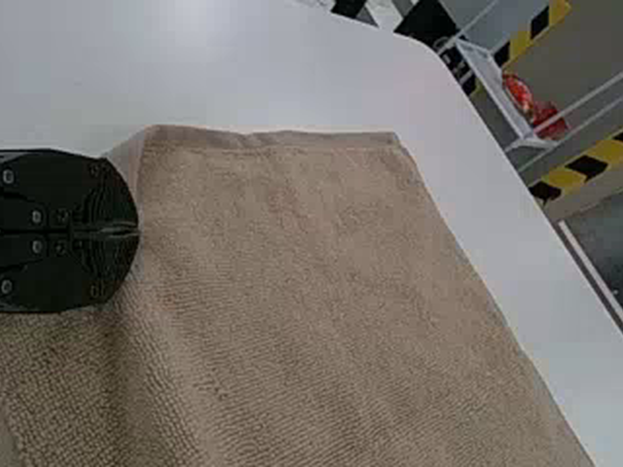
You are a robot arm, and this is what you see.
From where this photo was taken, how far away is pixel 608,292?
About 249.1 cm
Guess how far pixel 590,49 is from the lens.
About 177.7 cm
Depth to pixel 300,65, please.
About 34.4 cm
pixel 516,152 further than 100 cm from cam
Yes
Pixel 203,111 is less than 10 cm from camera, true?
No
